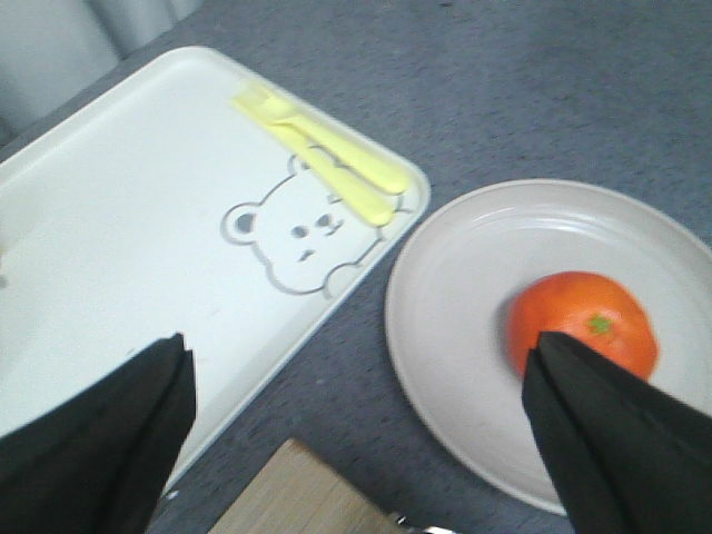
**Question:** To move the plate seen at x=507, y=234 off the picture by the shortest route, should it be slid left or right?
A. right
B. left
**Answer:** A

**Question:** If the gripper slid straight sideways into the orange seen at x=586, y=306, which side of the orange seen at x=586, y=306, as the camera sees it, would take the hit, left or right?
A. right
B. left
**Answer:** B

